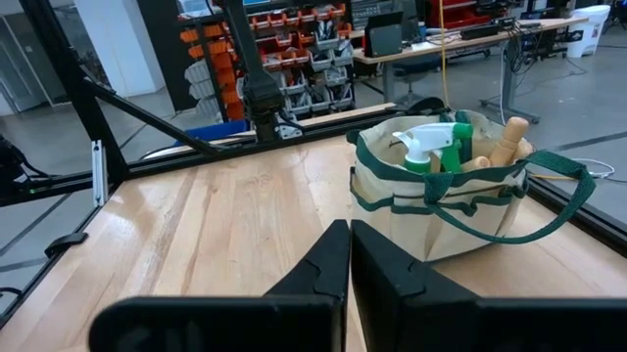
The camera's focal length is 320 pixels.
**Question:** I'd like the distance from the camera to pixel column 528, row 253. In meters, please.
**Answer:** 0.367 m

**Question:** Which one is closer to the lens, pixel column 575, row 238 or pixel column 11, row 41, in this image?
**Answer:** pixel column 575, row 238

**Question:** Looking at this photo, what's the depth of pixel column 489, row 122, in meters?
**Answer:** 0.366 m

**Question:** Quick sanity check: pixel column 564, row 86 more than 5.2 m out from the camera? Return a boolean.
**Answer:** false

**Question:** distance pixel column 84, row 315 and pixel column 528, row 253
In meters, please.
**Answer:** 0.543 m

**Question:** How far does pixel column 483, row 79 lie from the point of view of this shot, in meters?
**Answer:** 3.932 m

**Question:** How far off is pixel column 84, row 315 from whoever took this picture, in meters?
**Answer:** 0.389 m

